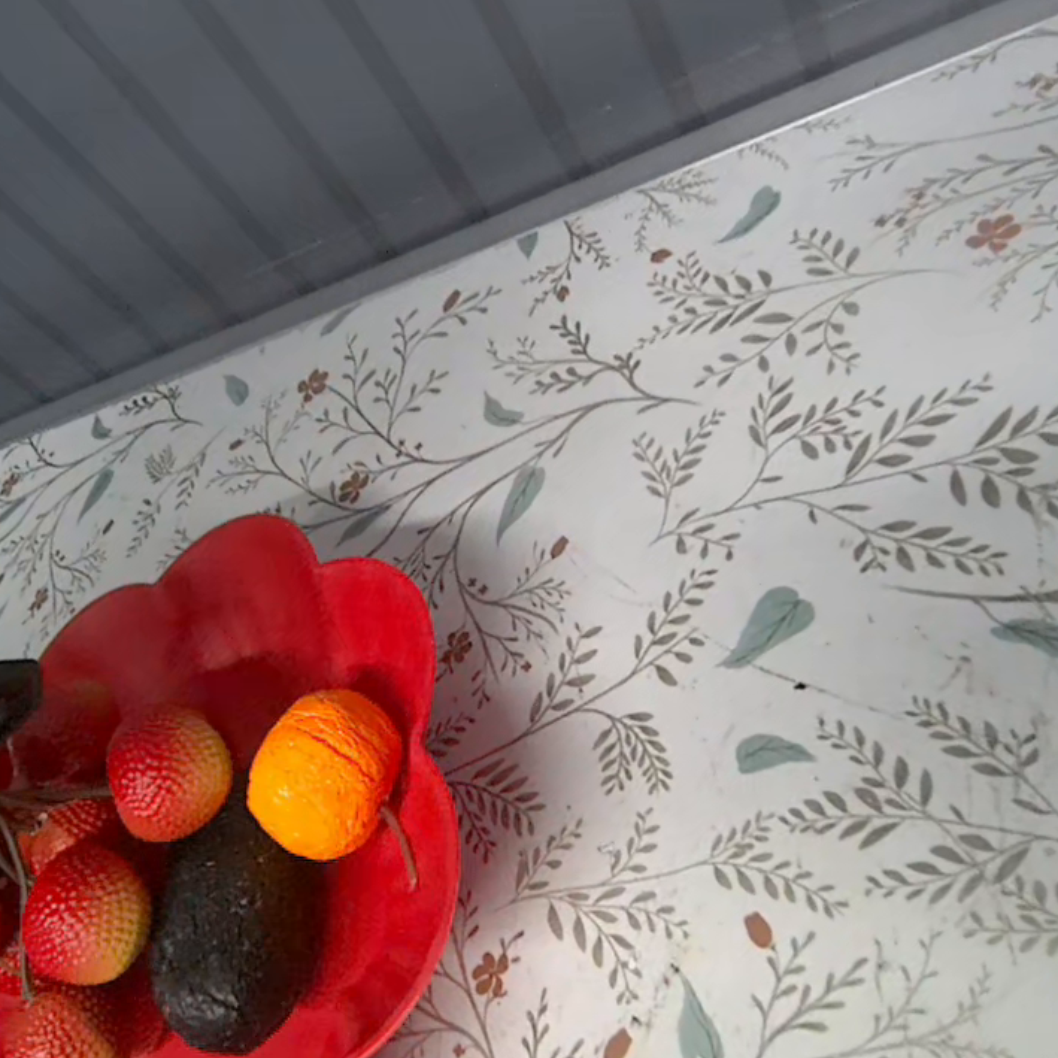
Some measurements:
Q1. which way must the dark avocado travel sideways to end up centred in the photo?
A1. right

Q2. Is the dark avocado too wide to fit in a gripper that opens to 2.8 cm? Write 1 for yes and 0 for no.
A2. 1

